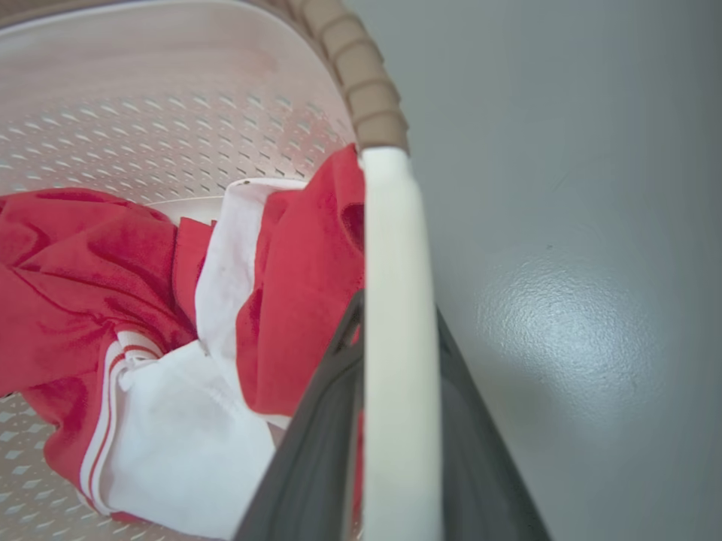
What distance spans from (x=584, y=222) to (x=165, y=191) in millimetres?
245

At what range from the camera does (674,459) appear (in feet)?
0.520

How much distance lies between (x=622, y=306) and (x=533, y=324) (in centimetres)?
4.3

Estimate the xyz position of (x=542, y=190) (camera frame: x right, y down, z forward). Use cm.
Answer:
(10.0, -4.4, 19.7)

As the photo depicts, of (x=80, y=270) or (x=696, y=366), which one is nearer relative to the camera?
(x=696, y=366)

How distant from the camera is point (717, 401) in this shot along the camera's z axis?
0.156 metres

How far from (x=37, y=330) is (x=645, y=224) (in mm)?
311

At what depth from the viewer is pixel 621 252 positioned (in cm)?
17.9

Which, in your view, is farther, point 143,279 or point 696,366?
point 143,279

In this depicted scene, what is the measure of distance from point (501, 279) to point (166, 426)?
18.4cm

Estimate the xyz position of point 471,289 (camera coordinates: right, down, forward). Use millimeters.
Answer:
(62, 11, 201)

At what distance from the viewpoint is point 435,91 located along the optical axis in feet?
0.739

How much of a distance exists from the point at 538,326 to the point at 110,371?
0.219m

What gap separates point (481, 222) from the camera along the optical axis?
20.5cm

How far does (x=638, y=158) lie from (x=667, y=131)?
21 millimetres

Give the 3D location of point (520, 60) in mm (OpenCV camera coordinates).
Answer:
(95, -125, 210)

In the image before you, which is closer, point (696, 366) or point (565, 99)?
point (696, 366)

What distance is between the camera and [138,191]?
23.2 centimetres

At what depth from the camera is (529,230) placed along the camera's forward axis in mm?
196

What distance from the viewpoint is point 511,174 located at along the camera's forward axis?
203 millimetres

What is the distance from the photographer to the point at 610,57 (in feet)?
0.634
